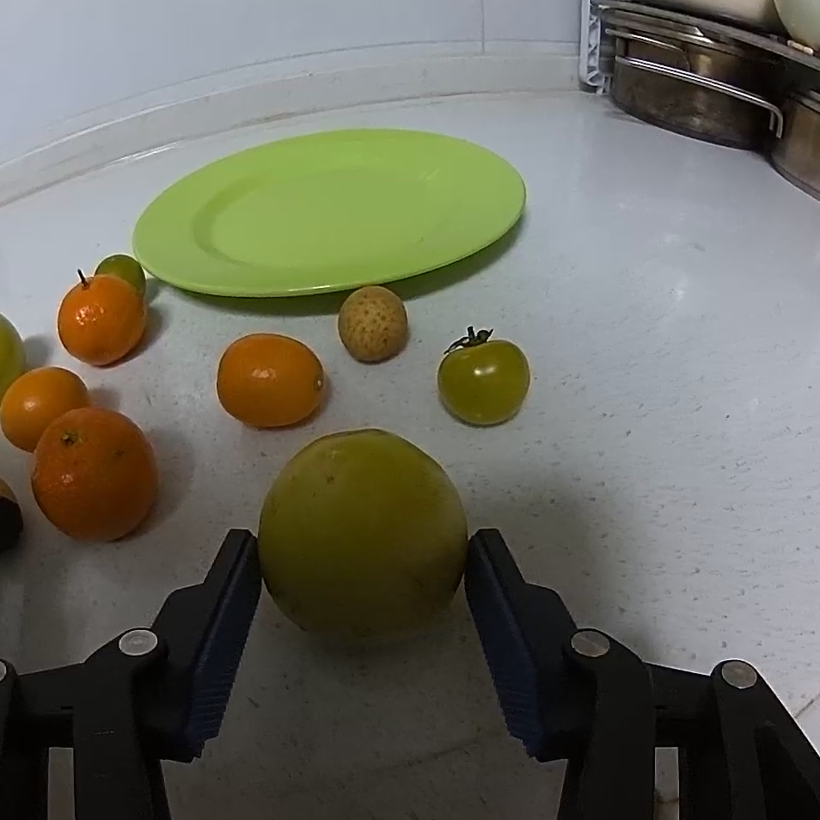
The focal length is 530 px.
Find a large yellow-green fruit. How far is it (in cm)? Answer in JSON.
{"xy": [362, 535], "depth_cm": 9.8}
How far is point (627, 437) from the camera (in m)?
0.161
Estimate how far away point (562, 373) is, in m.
0.184
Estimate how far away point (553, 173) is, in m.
0.323
